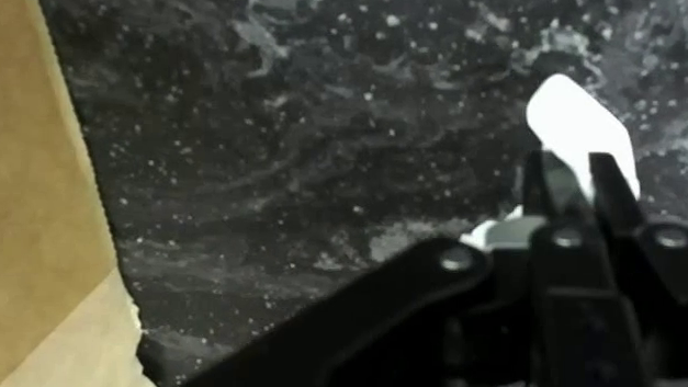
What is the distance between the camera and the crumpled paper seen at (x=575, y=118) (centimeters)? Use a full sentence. Along the camera's viewing axis, the crumpled paper seen at (x=575, y=118) is 17.4cm out.
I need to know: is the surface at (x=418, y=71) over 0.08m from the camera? yes
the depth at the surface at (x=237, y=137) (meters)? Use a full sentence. In this image, the depth of the surface at (x=237, y=137) is roughly 0.205m.
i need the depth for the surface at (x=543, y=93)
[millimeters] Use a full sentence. Measured from the camera, the surface at (x=543, y=93) is 177mm away.
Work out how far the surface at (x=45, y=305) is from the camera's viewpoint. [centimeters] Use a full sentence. The surface at (x=45, y=305) lies at roughly 20.7cm from the camera.
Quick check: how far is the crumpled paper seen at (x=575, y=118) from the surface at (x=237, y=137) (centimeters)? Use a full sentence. As the crow flies, the crumpled paper seen at (x=575, y=118) to the surface at (x=237, y=137) is 8.4cm.
